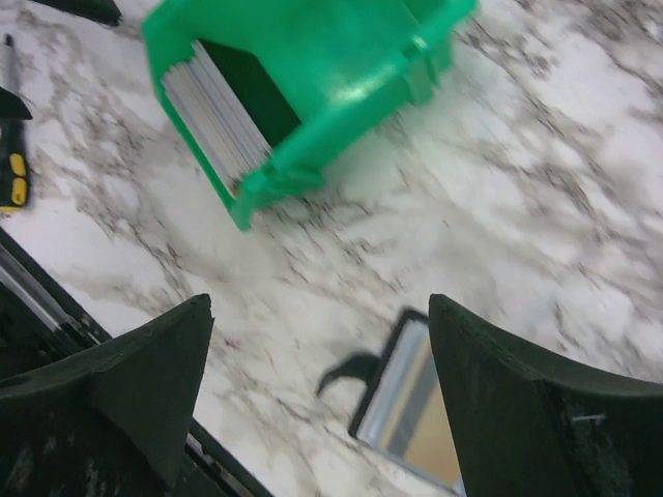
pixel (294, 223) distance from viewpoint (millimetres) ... 293
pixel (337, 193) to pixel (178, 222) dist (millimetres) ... 133
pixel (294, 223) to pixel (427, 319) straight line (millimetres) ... 114
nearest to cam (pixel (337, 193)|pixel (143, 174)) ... pixel (337, 193)
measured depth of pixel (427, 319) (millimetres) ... 266
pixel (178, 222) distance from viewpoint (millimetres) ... 323
